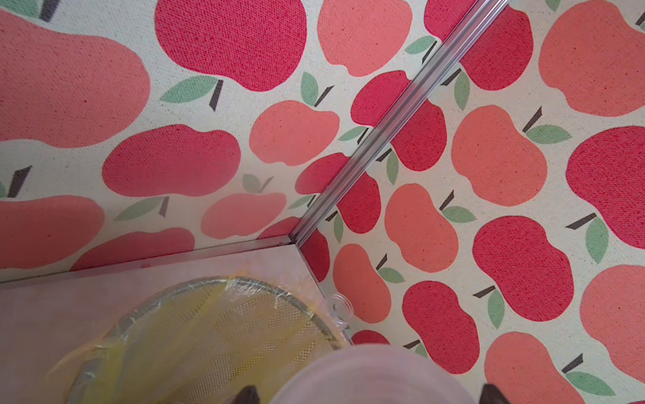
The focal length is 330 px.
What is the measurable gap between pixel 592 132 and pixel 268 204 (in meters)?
0.61

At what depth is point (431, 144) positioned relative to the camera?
2.177ft

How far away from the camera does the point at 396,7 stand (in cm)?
51.1

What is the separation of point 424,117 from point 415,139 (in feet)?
0.15

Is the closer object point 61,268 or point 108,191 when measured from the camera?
point 108,191

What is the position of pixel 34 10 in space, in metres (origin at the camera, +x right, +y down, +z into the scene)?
(-0.230, -0.144, 0.309)

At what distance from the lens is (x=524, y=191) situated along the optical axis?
54.5 centimetres

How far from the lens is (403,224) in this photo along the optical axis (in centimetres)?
70.5

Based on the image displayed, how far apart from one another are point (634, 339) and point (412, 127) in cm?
51.9

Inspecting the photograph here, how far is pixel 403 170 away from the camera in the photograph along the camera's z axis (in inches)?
27.81

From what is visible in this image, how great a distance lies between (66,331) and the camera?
0.47 m

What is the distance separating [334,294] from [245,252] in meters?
0.24

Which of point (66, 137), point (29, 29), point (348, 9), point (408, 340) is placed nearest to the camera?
point (29, 29)

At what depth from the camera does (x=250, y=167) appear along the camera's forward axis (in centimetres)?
60.5

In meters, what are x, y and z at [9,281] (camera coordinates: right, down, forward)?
(-0.408, 0.100, 0.497)

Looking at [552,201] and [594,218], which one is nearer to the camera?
[594,218]

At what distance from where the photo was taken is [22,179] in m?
0.41

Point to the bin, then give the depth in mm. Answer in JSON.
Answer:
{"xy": [261, 294], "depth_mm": 339}
